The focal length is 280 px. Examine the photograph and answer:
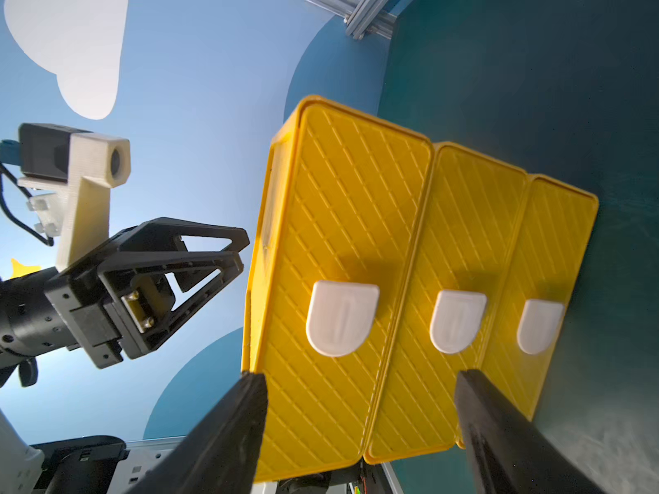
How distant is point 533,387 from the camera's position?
208 millimetres

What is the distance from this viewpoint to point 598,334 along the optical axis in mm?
181

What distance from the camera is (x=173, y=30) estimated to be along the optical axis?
563 mm

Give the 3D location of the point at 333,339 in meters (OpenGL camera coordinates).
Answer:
(0.003, -0.043, -0.143)

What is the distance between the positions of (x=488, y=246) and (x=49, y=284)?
0.276m

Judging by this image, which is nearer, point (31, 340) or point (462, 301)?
point (462, 301)

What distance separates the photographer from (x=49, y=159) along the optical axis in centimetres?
18.6

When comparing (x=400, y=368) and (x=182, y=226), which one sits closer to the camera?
(x=400, y=368)

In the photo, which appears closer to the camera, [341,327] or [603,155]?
[341,327]

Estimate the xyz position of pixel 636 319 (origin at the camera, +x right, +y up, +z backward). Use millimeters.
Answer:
(198, -44, -163)

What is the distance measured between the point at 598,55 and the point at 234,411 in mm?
325

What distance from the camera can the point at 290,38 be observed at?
1.975ft

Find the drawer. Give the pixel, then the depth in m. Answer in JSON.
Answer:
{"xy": [343, 205], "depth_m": 0.137}

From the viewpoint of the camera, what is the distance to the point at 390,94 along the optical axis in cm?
55.8

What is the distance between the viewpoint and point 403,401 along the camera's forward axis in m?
0.171

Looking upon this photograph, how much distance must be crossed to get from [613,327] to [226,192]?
0.658m

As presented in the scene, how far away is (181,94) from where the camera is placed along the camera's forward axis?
1.939ft

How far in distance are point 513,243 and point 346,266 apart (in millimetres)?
112
